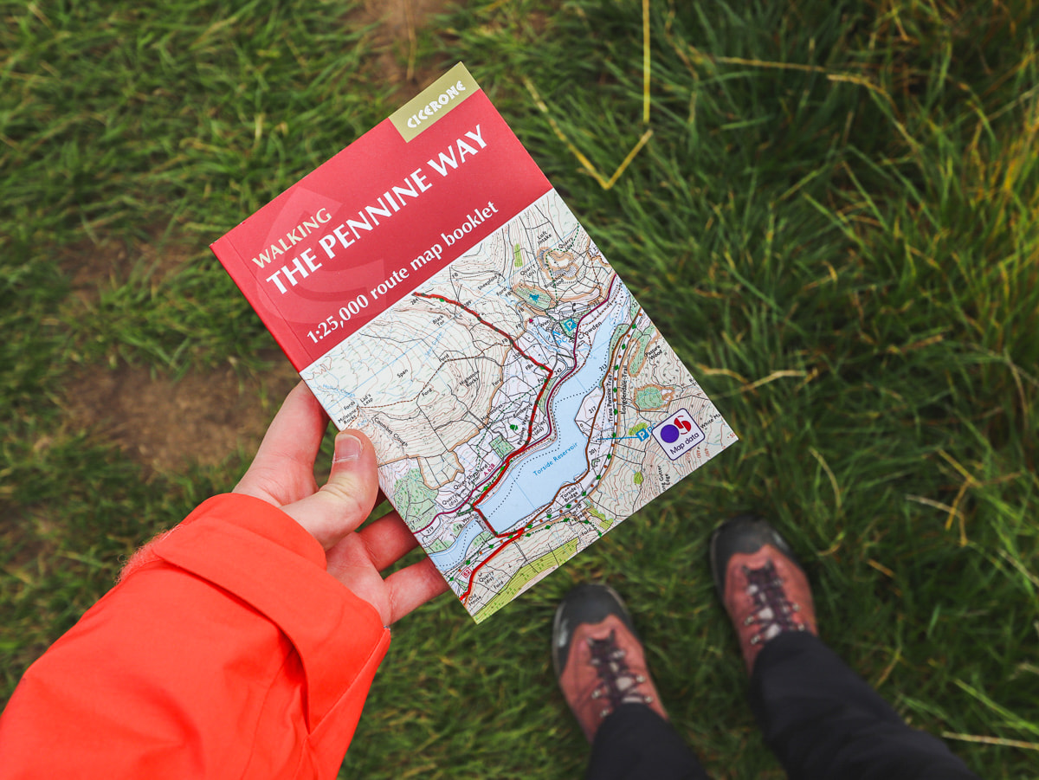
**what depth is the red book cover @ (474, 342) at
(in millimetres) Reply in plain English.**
The red book cover @ (474, 342) appears at a camera distance of 276mm.

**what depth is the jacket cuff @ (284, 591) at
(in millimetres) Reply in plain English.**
The jacket cuff @ (284, 591) appears at a camera distance of 226mm.

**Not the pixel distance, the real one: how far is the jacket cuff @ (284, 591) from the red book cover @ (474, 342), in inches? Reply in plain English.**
Taking depth into account, the jacket cuff @ (284, 591) and the red book cover @ (474, 342) are 4.6in apart.

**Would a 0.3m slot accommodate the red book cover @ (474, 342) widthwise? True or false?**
True

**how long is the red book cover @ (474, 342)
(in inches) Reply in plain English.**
Along its longest axis, the red book cover @ (474, 342) measures 7.3in.

